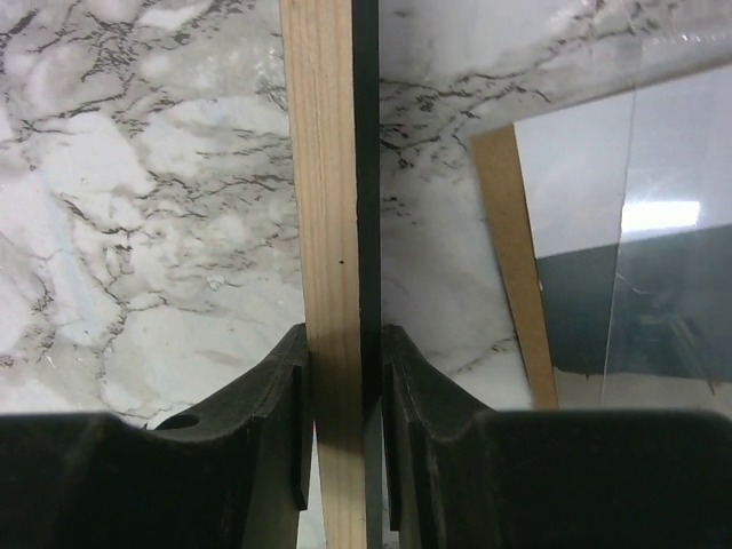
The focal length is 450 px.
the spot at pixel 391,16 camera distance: 113 millimetres
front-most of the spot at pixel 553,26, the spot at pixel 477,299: The spot at pixel 553,26
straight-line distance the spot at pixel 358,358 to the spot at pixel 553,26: 94 millimetres
